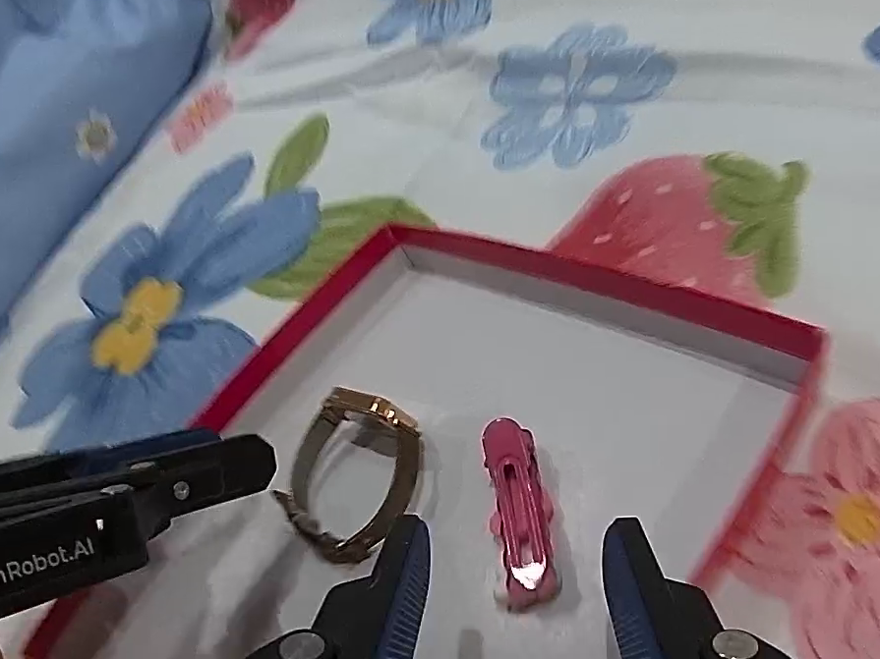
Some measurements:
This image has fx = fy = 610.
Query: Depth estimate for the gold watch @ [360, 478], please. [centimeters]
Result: 22.2
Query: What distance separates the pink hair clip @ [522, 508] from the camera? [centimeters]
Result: 17.8
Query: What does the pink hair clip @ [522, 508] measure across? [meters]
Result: 0.020
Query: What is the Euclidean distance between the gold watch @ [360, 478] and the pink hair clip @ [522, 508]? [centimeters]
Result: 7.5
